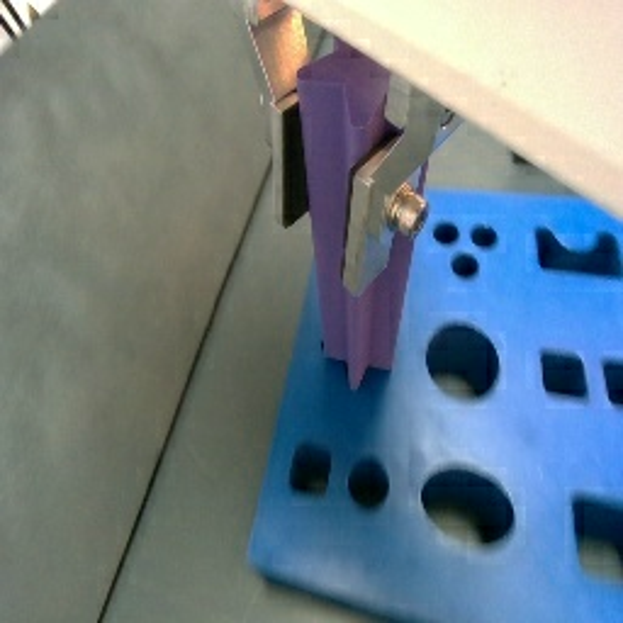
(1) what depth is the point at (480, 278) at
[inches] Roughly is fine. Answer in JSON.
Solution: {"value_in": 10}
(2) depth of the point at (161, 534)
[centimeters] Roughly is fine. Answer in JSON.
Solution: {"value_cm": 26}
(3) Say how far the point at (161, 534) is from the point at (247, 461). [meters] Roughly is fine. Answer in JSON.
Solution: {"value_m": 0.07}
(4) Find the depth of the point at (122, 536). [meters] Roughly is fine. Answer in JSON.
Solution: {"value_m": 0.26}
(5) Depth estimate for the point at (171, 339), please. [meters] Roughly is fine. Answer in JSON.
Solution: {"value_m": 0.31}
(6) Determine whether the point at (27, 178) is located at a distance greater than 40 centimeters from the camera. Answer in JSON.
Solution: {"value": false}
